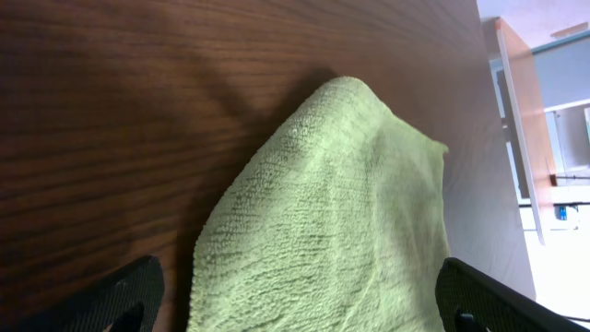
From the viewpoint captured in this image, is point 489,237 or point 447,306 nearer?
point 447,306

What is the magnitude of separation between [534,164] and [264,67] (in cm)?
132.6

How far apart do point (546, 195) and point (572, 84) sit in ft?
6.367

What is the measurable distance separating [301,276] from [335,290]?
3.0 cm

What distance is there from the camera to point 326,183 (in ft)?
0.596

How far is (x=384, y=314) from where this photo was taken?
0.209 metres

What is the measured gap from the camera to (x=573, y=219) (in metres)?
2.681

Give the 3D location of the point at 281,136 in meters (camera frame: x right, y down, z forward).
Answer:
(-0.008, -0.016, 0.164)

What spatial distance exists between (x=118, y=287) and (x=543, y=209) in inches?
57.99

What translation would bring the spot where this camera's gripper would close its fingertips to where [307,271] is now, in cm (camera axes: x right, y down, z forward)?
(0.7, 2.2, 6.5)

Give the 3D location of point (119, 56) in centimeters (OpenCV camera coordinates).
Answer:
(-6.9, -4.3, 11.5)

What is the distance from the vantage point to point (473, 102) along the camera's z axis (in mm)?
572

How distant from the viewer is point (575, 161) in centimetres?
270.8

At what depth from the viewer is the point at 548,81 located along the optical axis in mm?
2586

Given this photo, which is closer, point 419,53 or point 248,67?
point 248,67

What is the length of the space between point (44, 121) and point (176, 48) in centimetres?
6.0

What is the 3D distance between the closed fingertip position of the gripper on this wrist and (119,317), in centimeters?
4.9

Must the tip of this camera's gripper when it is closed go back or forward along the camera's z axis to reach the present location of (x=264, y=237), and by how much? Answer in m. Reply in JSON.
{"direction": "forward", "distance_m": 0.048}

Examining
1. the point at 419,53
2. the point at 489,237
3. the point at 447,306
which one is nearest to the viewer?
the point at 447,306

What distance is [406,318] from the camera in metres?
0.228

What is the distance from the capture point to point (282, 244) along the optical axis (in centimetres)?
15.1

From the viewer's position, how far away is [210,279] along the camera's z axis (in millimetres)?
123

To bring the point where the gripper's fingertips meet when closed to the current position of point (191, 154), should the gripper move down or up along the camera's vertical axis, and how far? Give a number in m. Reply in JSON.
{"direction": "up", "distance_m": 0.039}

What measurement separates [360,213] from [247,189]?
0.095 metres

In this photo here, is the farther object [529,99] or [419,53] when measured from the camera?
[529,99]

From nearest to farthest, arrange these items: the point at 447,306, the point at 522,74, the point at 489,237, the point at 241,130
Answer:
the point at 447,306 < the point at 241,130 < the point at 489,237 < the point at 522,74

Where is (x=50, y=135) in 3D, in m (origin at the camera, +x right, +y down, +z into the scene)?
(-0.080, -0.010, 0.097)
